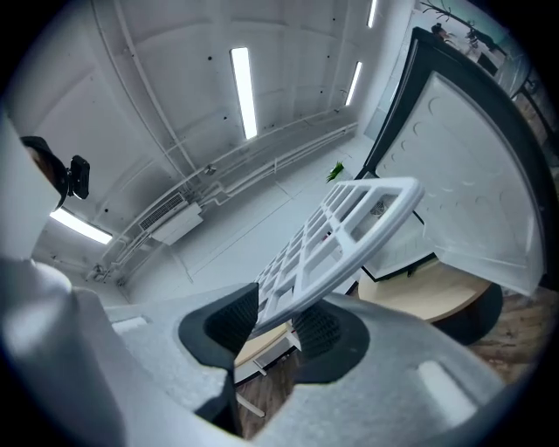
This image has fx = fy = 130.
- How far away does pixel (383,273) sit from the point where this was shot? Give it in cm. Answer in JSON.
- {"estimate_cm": 54.5}
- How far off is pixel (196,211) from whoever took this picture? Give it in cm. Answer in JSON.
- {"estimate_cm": 212.0}
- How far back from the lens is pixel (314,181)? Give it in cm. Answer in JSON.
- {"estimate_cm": 299.0}
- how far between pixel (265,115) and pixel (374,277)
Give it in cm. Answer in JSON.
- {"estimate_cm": 337.4}
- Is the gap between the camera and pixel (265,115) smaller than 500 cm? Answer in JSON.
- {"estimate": true}
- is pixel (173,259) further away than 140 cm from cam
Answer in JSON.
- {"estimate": true}
